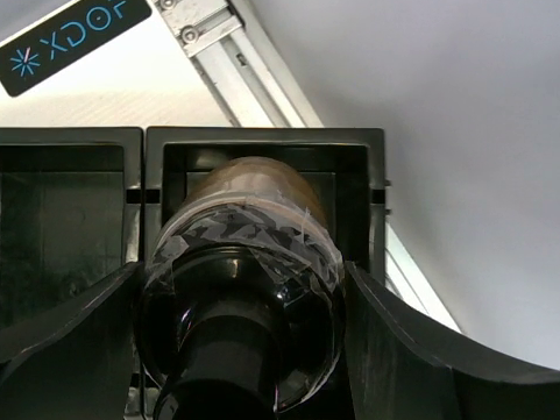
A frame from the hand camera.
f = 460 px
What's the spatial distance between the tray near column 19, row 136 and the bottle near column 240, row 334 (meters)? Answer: About 0.177 m
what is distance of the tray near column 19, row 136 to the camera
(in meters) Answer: About 0.217 m
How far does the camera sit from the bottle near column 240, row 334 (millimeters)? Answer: About 100 mm
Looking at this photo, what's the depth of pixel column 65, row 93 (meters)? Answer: About 0.294 m
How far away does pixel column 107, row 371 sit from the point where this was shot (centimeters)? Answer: About 10.9 cm
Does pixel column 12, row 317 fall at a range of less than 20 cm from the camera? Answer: No
